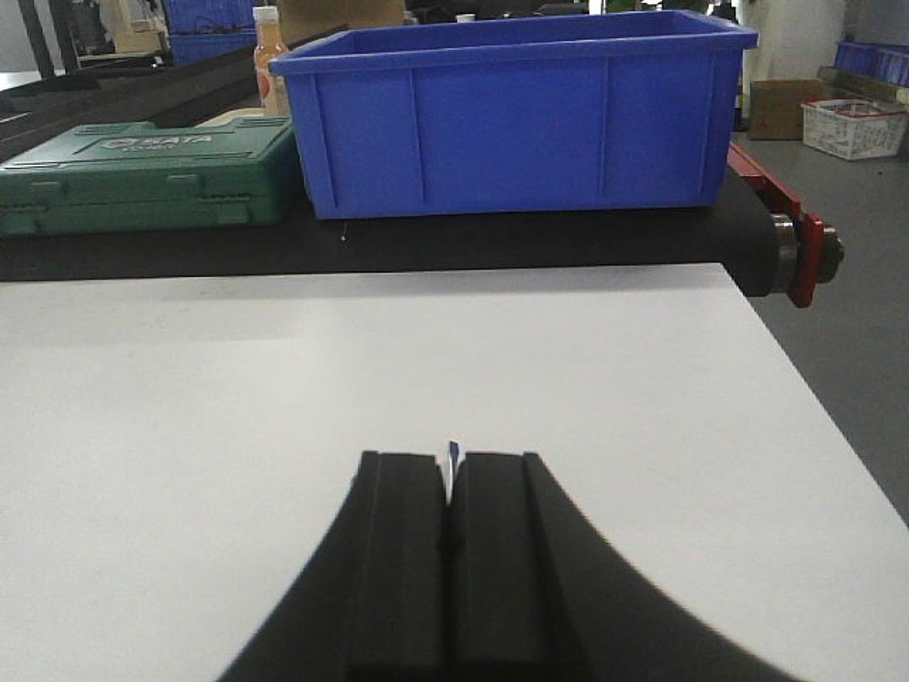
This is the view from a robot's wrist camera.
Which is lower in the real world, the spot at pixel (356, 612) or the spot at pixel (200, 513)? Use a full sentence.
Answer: Of the spot at pixel (356, 612) and the spot at pixel (200, 513), the spot at pixel (200, 513) is lower.
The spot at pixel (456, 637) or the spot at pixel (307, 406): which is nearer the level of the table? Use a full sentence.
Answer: Of the spot at pixel (456, 637) and the spot at pixel (307, 406), the spot at pixel (307, 406) is lower.
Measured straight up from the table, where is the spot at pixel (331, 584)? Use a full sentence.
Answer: The spot at pixel (331, 584) is 225 millimetres above the table.
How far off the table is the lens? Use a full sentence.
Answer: The lens's height over the table is 289 millimetres.
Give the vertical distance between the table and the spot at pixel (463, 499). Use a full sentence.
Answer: The spot at pixel (463, 499) is 222 millimetres above the table.
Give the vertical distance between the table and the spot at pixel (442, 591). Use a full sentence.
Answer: Relative to the table, the height of the spot at pixel (442, 591) is 224 millimetres.
